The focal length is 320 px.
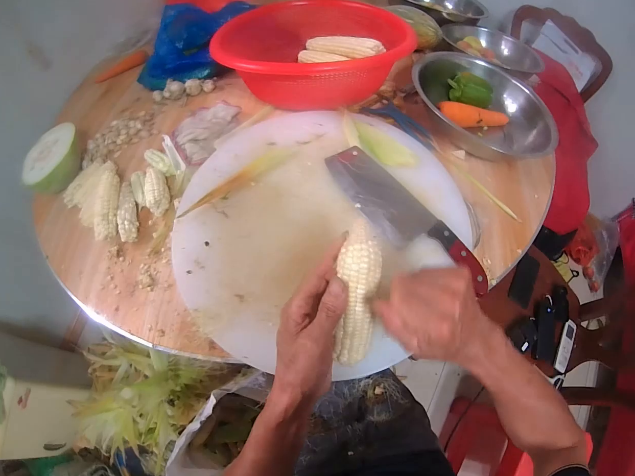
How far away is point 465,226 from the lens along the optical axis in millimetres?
408

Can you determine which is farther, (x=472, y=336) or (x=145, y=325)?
(x=145, y=325)

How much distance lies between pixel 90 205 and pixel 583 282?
1.816 meters

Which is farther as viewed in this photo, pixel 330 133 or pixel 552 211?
pixel 552 211

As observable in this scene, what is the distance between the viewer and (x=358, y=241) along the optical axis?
27.0 centimetres

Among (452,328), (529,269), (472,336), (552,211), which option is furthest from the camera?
(552,211)

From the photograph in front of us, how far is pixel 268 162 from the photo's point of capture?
18.25 inches

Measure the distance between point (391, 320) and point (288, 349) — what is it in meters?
0.096

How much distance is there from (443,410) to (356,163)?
946mm

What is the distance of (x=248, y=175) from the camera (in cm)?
45.2

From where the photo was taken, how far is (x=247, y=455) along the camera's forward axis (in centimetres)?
26.8

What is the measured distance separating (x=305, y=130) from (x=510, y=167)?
37.9 cm

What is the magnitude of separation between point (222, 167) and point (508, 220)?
465 mm

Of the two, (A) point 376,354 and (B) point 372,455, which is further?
(B) point 372,455

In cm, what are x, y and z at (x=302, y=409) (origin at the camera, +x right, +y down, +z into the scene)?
(-1.4, 16.4, 26.9)

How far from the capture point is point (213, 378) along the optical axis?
27.40 inches

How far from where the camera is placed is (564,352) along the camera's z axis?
2.061 ft

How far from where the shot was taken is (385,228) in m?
0.413

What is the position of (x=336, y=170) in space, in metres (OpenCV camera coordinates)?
(0.028, -0.099, 0.457)

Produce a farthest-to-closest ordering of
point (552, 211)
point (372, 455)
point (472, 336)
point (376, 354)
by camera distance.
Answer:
1. point (552, 211)
2. point (372, 455)
3. point (376, 354)
4. point (472, 336)

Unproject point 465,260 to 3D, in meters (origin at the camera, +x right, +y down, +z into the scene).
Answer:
(0.189, 0.025, 0.370)

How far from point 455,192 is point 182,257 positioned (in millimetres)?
401

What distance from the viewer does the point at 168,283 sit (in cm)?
41.5
